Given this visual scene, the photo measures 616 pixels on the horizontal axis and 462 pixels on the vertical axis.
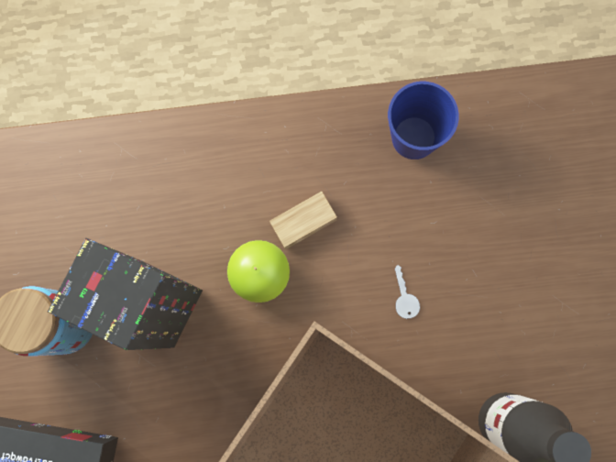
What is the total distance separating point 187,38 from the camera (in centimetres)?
165.0

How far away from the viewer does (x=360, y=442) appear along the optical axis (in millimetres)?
828

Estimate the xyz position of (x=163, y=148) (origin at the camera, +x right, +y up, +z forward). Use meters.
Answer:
(-0.162, 0.093, 0.882)

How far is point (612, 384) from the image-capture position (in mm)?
831

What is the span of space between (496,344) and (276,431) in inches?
10.02

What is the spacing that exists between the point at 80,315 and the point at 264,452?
279mm

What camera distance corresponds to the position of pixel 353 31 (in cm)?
164.1

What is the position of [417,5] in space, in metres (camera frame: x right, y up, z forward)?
(0.232, 0.476, 1.644)

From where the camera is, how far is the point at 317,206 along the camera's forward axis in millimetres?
844

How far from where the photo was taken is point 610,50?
1.618 m

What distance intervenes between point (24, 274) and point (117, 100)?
83.7 centimetres

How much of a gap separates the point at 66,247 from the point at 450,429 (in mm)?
462

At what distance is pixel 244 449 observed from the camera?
830 mm

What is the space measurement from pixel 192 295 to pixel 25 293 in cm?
16.3

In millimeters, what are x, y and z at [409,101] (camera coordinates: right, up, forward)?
(108, 138, 827)

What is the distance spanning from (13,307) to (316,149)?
1.168 ft

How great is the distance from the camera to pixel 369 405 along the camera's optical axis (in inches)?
32.78

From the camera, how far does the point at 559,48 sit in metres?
1.623
